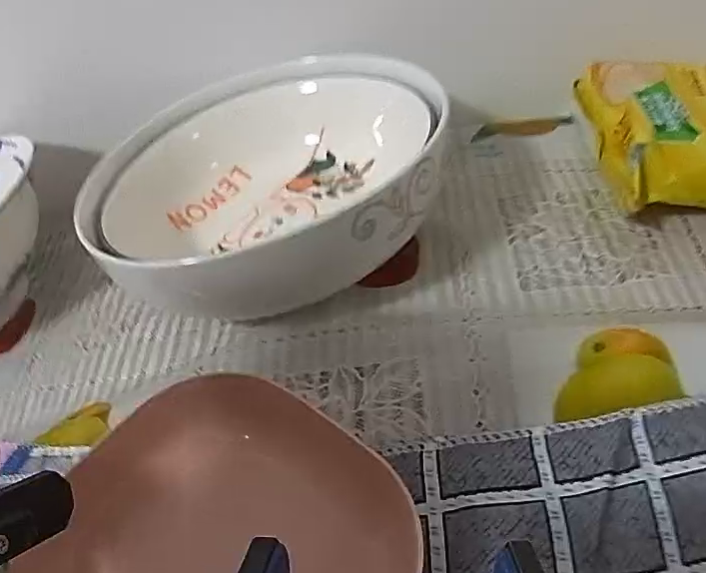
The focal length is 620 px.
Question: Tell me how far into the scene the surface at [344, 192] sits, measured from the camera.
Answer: about 34.2 cm

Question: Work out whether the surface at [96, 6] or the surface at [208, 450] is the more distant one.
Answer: the surface at [96, 6]

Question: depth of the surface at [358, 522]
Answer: about 19.3 cm

